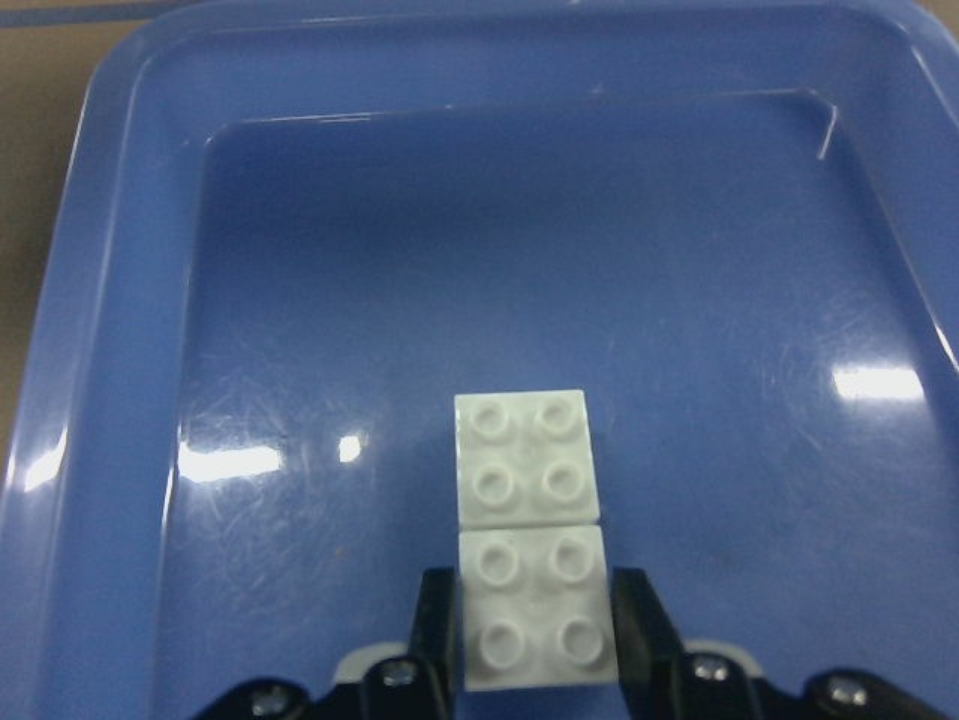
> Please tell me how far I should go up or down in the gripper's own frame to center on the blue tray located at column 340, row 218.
95 mm up
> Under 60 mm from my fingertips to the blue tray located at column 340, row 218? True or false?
false
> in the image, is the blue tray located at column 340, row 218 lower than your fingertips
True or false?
false
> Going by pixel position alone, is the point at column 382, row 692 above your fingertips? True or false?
false
